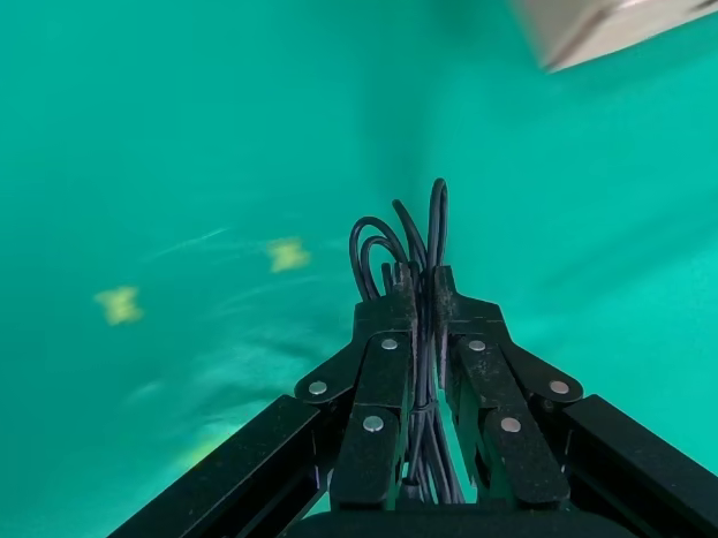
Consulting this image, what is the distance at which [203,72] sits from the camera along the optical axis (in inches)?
9.11

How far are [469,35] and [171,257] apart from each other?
7.12 inches

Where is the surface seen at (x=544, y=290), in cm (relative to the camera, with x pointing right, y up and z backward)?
(8.8, -1.0, -23.3)

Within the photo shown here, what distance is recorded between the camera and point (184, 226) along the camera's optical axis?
216 millimetres

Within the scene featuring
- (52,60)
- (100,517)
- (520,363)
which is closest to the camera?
(520,363)

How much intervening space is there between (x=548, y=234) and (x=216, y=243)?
0.504ft

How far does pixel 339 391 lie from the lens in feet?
0.33

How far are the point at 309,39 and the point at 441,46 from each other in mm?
66

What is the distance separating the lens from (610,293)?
0.779ft

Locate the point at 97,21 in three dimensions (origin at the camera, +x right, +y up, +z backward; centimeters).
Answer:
(-11.5, 10.9, -22.8)

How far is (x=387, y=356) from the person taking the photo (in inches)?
4.30

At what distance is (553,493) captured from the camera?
72mm

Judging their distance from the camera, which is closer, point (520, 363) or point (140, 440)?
point (520, 363)

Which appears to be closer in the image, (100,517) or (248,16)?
(100,517)

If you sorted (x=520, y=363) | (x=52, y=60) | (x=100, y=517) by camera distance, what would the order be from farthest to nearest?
(x=52, y=60)
(x=100, y=517)
(x=520, y=363)

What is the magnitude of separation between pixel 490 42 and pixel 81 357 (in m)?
0.24

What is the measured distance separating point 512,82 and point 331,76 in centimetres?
9.1

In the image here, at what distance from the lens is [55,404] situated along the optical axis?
0.638 feet

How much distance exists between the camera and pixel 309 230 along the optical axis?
8.83 inches

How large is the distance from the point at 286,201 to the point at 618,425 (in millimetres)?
169

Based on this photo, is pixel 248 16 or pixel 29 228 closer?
pixel 29 228

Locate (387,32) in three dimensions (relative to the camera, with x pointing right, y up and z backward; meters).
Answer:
(0.015, 0.118, -0.251)

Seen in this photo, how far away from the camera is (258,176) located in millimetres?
226
